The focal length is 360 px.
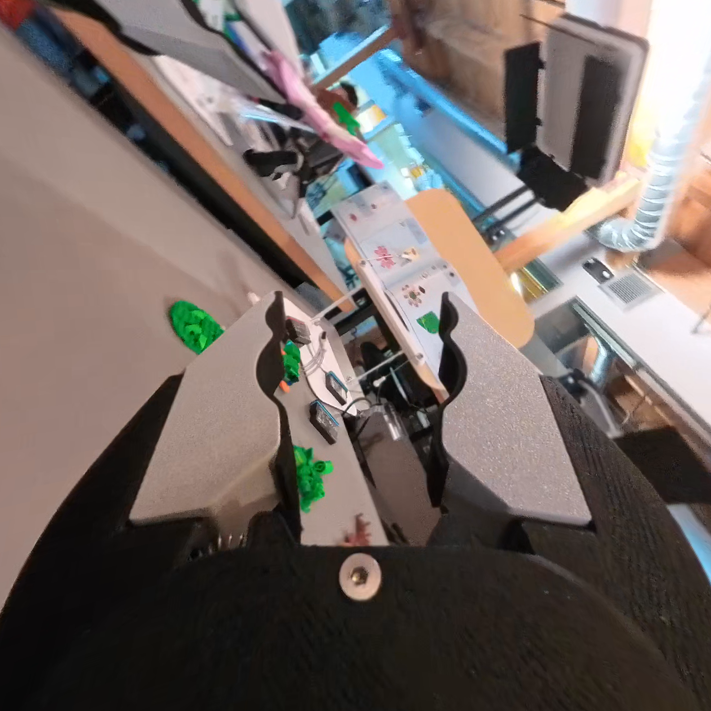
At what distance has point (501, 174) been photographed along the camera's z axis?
15.037 feet

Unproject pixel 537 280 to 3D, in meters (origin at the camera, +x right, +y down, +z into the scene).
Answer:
(2.182, -0.910, 4.224)

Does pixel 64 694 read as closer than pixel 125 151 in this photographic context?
Yes

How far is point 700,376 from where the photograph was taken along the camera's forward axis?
3.175 meters

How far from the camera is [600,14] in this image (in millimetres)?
1767

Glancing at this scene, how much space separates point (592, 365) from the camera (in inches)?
165.19

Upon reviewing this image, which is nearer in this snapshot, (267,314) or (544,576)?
(544,576)

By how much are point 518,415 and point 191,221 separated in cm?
54.6

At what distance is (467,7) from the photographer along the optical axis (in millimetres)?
4273

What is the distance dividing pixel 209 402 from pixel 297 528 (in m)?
0.302

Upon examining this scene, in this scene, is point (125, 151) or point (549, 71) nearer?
point (125, 151)

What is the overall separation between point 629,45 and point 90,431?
80.7 centimetres

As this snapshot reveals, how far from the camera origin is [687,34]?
156.3cm

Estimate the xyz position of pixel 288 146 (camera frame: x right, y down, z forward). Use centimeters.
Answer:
(-14.2, -44.3, 73.1)

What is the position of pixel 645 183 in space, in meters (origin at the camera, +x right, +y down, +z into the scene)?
(1.961, -1.171, 2.309)

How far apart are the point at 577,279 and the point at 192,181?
14.279 feet

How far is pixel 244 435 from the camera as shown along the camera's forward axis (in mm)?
78

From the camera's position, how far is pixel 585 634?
47mm

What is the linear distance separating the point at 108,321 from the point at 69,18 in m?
0.360

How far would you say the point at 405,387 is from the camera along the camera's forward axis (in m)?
2.593

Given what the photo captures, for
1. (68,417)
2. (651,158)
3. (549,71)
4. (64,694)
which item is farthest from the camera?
(651,158)

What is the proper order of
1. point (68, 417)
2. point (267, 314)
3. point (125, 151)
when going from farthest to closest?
point (125, 151) → point (68, 417) → point (267, 314)

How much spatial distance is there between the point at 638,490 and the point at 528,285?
479.7 cm
